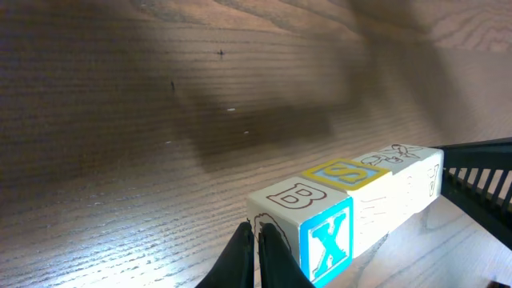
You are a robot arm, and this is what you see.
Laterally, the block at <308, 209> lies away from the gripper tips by 0.018 m right.
